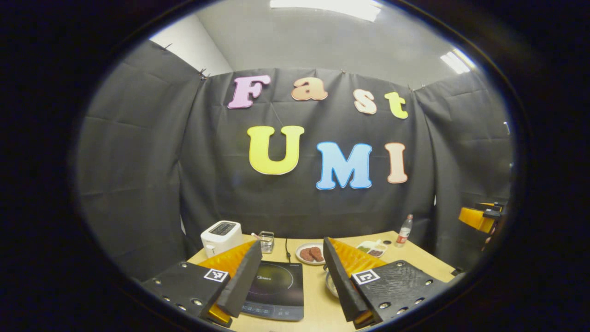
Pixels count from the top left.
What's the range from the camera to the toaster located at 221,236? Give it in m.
Approximately 0.510 m.
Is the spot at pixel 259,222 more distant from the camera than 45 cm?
Yep.
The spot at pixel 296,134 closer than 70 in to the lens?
Yep.
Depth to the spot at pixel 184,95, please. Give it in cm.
I'd estimate 75.9 cm.
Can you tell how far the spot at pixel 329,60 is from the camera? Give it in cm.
About 135.0 cm from the camera.
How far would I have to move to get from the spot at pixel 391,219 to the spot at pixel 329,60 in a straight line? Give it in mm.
Roughly 2083 mm in a straight line.
